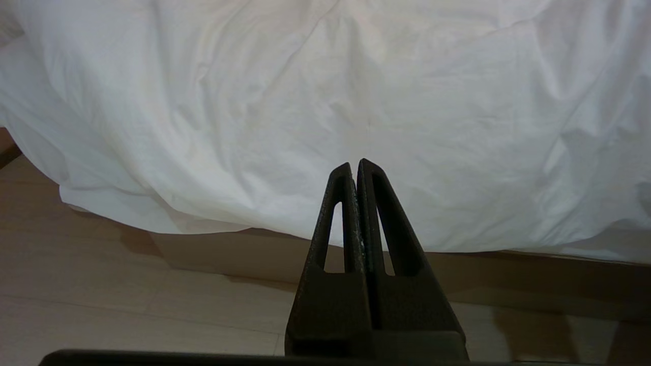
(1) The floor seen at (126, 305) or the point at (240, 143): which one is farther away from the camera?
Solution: That's the floor seen at (126, 305).
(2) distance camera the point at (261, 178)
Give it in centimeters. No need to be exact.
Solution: Roughly 38cm.
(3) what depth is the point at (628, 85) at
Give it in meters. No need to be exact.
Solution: I'd estimate 0.35m.
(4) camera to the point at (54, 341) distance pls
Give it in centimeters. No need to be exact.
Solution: I'd estimate 74cm.
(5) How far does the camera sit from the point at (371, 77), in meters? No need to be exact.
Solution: I'd estimate 0.38m.
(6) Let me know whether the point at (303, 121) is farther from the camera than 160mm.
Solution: Yes
